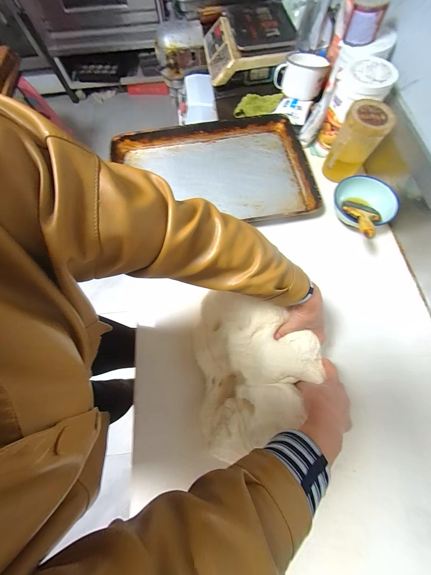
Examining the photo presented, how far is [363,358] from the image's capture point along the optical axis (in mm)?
489

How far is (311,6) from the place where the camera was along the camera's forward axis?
30.20 inches

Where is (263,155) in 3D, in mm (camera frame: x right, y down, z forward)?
(165, -450, 682)

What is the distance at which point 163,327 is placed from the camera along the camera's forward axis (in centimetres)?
50.0

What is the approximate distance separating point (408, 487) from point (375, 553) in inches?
5.08

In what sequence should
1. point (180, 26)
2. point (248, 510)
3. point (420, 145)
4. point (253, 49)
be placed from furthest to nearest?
point (180, 26), point (253, 49), point (420, 145), point (248, 510)

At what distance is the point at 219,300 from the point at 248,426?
0.239 metres

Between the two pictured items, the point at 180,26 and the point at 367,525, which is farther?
the point at 180,26

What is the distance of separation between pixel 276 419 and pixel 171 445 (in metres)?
0.225

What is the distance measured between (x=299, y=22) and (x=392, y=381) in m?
1.346

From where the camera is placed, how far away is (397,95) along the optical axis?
1.873ft

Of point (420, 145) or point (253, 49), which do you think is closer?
point (420, 145)

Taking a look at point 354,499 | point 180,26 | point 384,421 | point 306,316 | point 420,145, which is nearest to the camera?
point 306,316

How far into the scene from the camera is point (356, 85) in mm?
501

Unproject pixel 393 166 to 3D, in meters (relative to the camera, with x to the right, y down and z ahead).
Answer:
(0.516, -0.349, 0.576)

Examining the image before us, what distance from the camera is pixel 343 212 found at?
53.2 centimetres

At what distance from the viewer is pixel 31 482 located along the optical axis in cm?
14.4

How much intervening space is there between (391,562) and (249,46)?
139.6 cm

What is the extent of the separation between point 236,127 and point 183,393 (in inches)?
33.39

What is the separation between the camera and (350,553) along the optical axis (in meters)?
0.356

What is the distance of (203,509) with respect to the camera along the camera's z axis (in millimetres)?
168

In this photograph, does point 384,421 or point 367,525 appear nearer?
point 367,525

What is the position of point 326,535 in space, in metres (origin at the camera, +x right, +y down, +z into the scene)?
(0.206, 0.463, 0.372)
